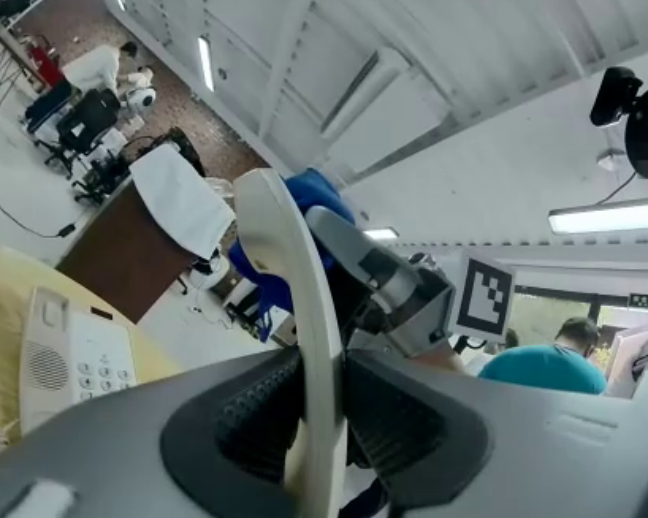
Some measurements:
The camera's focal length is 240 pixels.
Input: Where along the depth axis is pixel (379, 203), counting from the camera? Measure in centimeters. Digits only.
Output: 374
Input: Of the cloth at (320, 195) and the handset at (319, 377), which has the smaller depth?
Output: handset
Input: What is the depth value of pixel (450, 103)? Measure in centimeters. Digits only.
Output: 164
